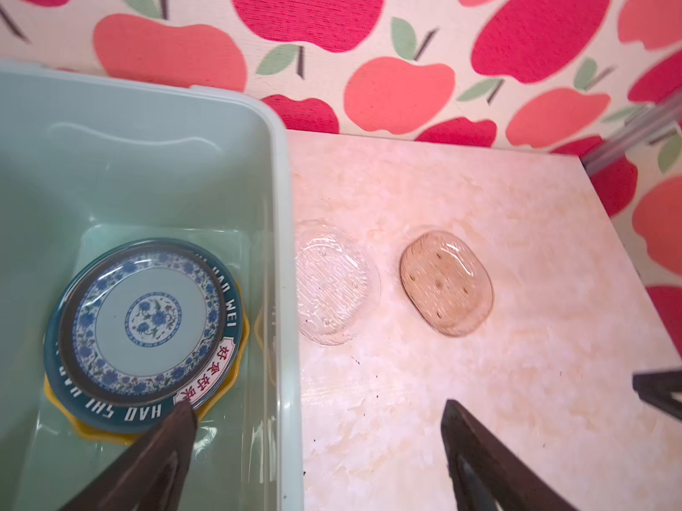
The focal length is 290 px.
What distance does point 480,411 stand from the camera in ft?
1.315

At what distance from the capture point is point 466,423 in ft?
0.275

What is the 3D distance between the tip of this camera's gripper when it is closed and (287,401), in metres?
0.077

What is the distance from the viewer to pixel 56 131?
21.8cm

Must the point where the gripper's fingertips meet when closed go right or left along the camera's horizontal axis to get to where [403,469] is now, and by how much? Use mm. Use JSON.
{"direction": "right", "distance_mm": 80}

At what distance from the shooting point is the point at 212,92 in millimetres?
222

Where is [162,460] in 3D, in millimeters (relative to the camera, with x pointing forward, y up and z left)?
(72, -50, 47)

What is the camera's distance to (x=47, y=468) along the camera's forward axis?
251 mm

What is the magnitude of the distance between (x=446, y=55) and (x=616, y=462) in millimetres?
591

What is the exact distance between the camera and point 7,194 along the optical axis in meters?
0.224

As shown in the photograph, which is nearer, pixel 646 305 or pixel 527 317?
pixel 527 317

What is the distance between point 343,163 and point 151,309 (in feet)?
1.145

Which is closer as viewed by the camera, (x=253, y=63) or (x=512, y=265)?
(x=253, y=63)

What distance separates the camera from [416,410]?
0.376m

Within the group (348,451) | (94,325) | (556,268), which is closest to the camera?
(94,325)

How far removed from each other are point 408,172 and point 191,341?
0.425 m

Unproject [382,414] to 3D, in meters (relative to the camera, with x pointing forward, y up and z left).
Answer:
(0.361, -0.184, -0.050)

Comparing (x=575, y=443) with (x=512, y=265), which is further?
(x=512, y=265)

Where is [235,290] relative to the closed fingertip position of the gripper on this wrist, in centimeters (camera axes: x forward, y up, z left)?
(22.3, 1.2, 11.3)

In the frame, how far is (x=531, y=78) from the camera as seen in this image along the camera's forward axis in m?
0.503

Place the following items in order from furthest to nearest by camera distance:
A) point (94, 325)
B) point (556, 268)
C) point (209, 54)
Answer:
1. point (556, 268)
2. point (209, 54)
3. point (94, 325)

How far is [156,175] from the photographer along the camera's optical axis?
0.279 meters

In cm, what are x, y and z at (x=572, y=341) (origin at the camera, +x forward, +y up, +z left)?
(49.2, -12.7, -36.5)

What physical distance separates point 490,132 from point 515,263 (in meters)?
0.256

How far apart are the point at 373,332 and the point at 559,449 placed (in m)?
0.290

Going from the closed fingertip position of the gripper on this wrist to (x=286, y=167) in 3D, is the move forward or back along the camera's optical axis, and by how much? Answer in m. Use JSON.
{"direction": "forward", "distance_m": 0.125}

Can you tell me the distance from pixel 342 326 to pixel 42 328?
0.327m
